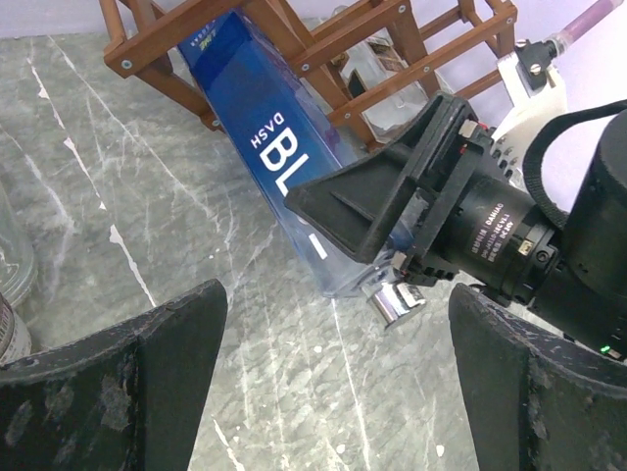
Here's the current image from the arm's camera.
**Question:** If the aim is to nudge the blue bottle at pixel (292,147) so it ends up nearer the silver cap at pixel (399,301), should the gripper contact the blue bottle at pixel (292,147) on its left or right side from the camera's perspective?
**Answer:** left

**Question:** Drawing a vertical line through the silver cap at pixel (399,301), how many of the blue bottle at pixel (292,147) and the silver cap at pixel (399,301) lie strictly to its right in the picture: none or one?
**Answer:** none

